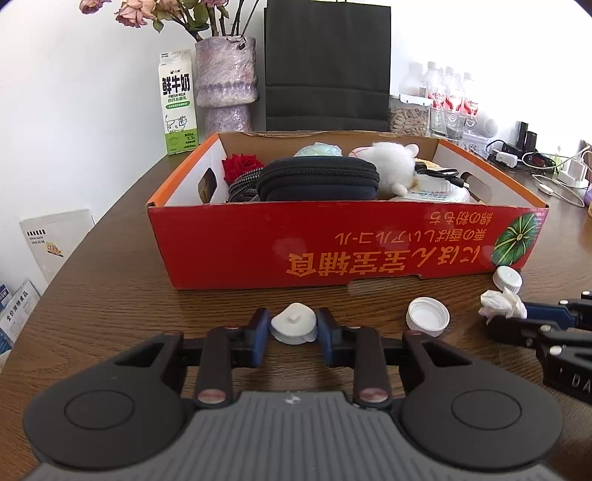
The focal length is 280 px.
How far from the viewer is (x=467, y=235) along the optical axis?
17.6 centimetres

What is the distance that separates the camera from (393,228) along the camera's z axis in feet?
0.55

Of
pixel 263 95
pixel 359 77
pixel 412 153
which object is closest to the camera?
pixel 412 153

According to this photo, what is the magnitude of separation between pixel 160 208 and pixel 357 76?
494 millimetres

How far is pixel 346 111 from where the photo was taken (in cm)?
50.7

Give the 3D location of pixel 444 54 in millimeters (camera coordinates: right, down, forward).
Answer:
(397, -506, 514)

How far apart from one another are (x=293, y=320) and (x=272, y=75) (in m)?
0.49

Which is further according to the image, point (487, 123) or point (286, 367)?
point (487, 123)

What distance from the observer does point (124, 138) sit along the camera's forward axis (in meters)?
0.59

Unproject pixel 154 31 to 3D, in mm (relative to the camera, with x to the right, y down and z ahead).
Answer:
(-333, -516, 444)

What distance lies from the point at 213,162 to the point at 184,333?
0.662 feet

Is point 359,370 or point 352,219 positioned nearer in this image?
point 359,370

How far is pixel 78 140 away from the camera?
56.2 centimetres

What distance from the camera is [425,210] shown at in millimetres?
160

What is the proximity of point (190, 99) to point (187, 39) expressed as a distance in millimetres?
180

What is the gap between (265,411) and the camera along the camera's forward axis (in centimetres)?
5.3

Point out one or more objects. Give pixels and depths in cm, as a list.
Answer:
- stub (295, 328): 15.1 cm

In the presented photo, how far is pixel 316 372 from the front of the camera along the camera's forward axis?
5.65 inches
